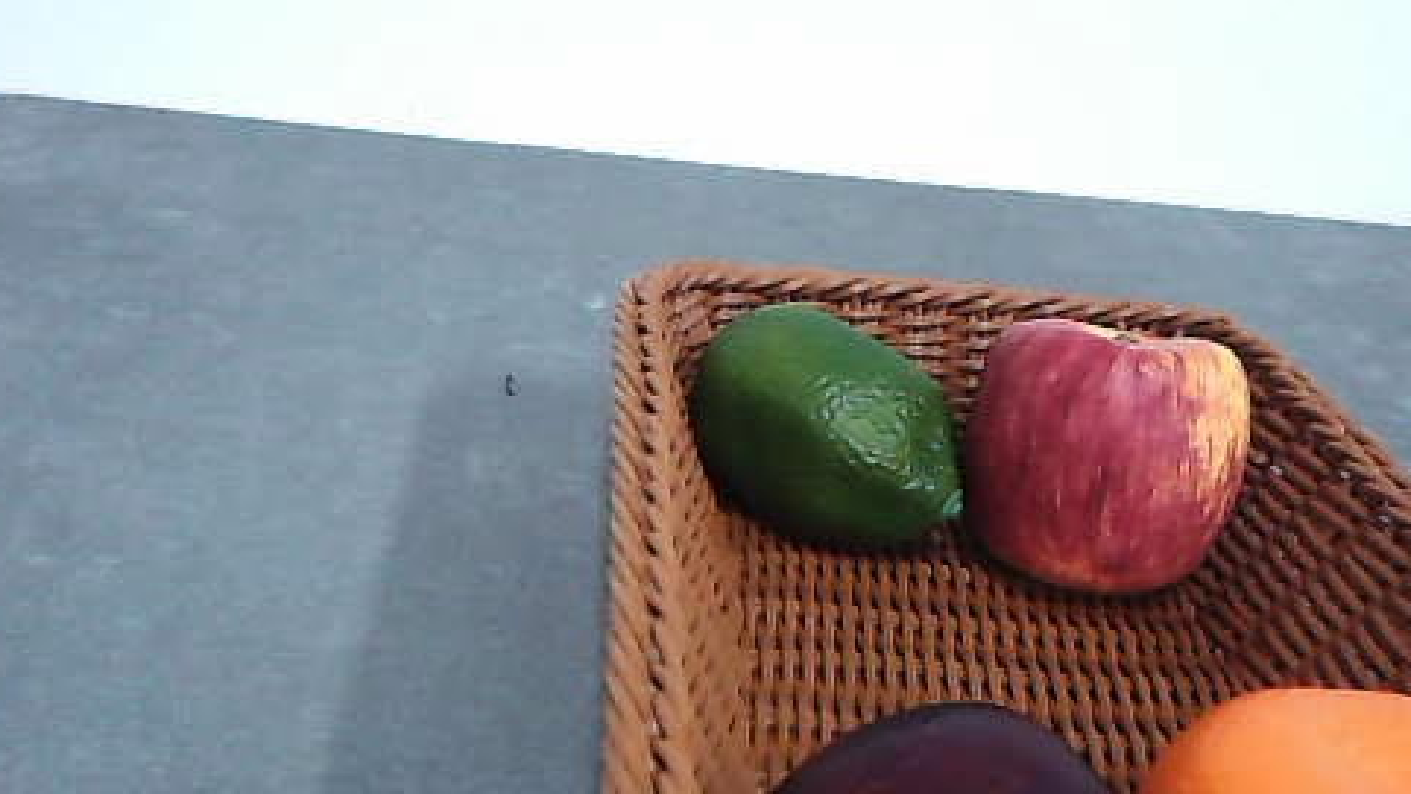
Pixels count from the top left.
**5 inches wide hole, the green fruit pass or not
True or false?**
true

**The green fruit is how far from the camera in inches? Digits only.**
13.7

